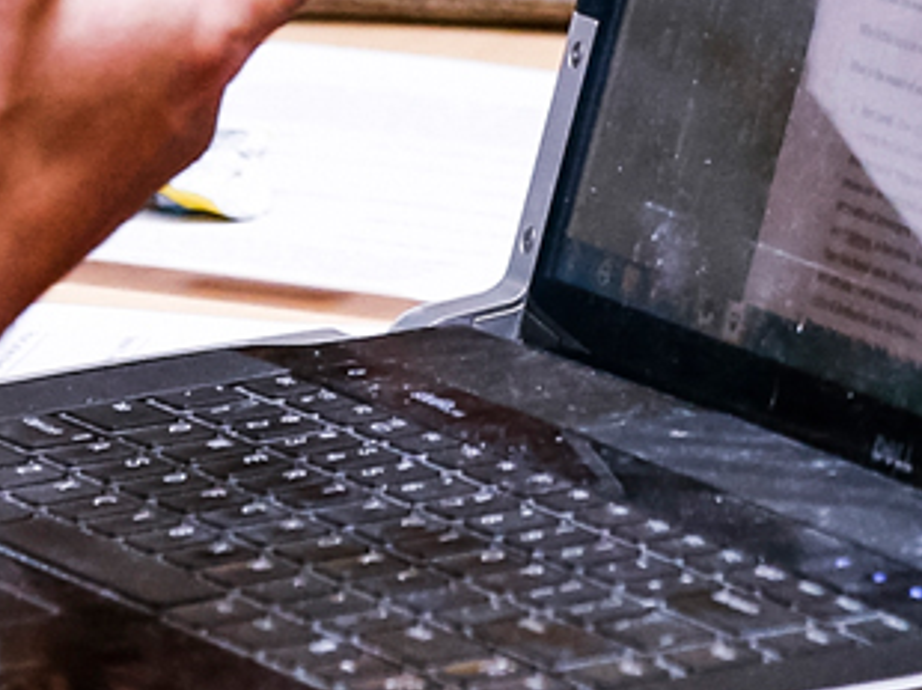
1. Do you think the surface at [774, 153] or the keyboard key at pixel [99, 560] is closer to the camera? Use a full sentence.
Between the surface at [774, 153] and the keyboard key at pixel [99, 560], the one closer to the camera is the keyboard key at pixel [99, 560].
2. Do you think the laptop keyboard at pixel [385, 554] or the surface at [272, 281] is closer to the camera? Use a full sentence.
Between the laptop keyboard at pixel [385, 554] and the surface at [272, 281], the one closer to the camera is the laptop keyboard at pixel [385, 554].
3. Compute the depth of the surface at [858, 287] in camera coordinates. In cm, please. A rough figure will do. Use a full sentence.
The surface at [858, 287] sits 97 cm from the camera.
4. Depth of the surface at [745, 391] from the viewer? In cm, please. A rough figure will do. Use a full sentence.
Relative to the camera, the surface at [745, 391] sits at a depth of 99 cm.
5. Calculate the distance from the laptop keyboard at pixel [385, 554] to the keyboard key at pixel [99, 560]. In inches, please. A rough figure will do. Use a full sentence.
A string stretched from the laptop keyboard at pixel [385, 554] to the keyboard key at pixel [99, 560] would measure 3 in.
